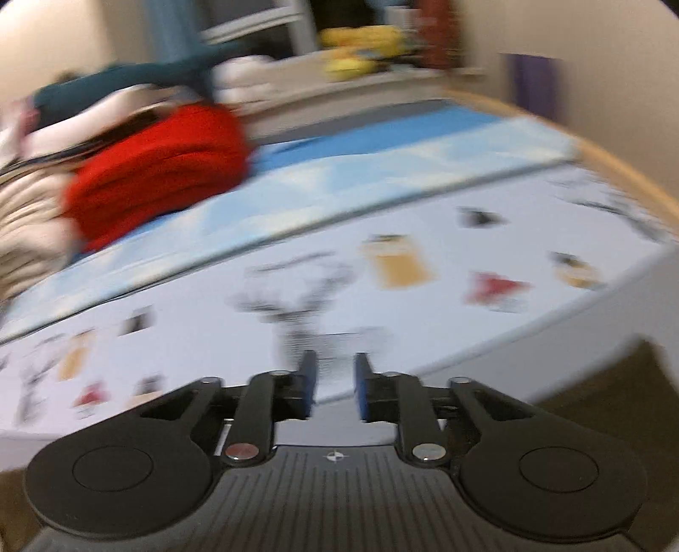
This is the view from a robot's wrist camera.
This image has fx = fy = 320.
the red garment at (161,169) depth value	67.2 cm.
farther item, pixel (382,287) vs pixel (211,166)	Pixel (211,166).
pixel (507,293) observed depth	37.0 cm.
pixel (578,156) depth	54.1 cm.
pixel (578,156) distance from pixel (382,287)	60.4 cm.
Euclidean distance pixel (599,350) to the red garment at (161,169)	92.3 cm.
